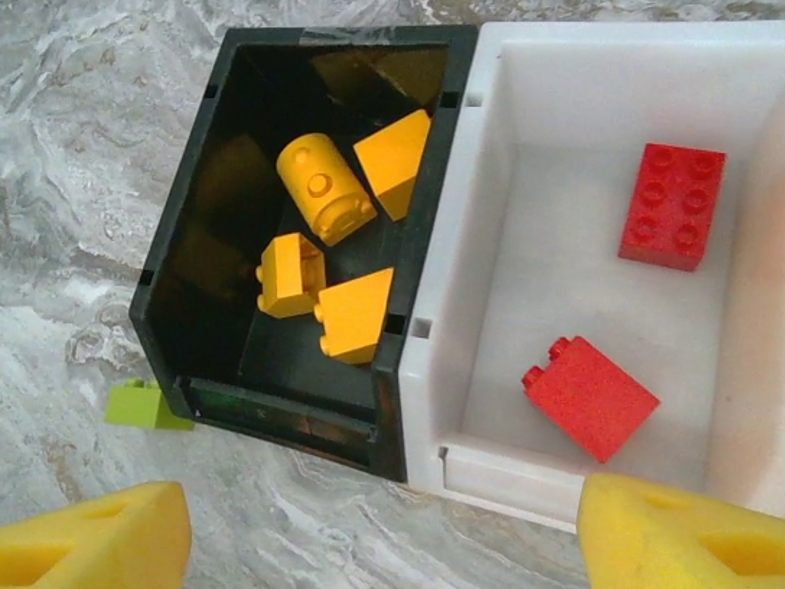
<question>A hand sweeping in sideways from the right side of the frame would come level with which one first, the red lego at (671, 208) or the yellow-orange lego at (332, 198)?</question>
<answer>the red lego</answer>
<question>Would the horizontal pixel coordinate of the centre be larger than that of the red lego at (671, 208)?</question>
<answer>no</answer>
<question>Is it a mistake to think the black bin at (238, 370) is smaller in real life than the yellow-orange lego at (332, 198)?</question>
<answer>yes</answer>
